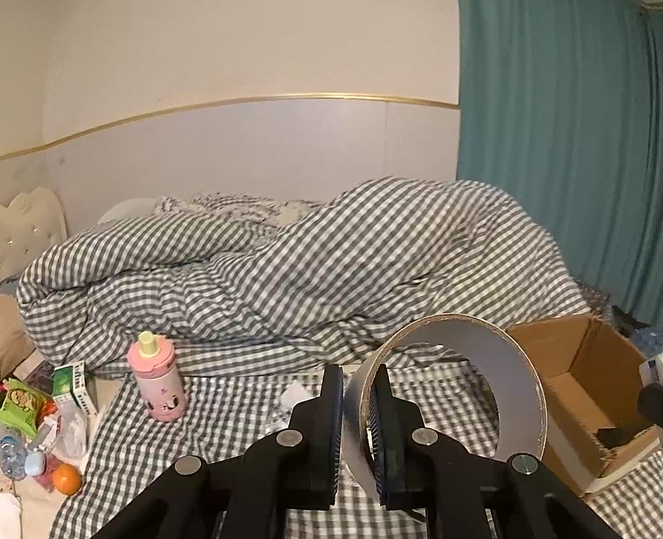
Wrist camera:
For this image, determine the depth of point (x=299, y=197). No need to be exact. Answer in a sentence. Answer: The depth of point (x=299, y=197) is 1346 millimetres.
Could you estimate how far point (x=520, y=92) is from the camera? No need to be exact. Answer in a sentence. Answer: Point (x=520, y=92) has a depth from the camera of 1231 millimetres.
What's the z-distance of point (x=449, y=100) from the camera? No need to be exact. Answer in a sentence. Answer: Looking through the camera, point (x=449, y=100) is about 1219 millimetres away.
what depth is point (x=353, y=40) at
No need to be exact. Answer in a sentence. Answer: Point (x=353, y=40) lies at roughly 1104 millimetres from the camera.
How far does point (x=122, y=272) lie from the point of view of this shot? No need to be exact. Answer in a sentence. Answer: Point (x=122, y=272) has a depth from the camera of 558 millimetres.
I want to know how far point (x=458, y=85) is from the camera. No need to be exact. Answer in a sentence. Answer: The camera is separated from point (x=458, y=85) by 1196 millimetres.
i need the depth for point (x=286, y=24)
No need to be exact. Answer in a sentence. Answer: Relative to the camera, point (x=286, y=24) sits at a depth of 1061 millimetres.
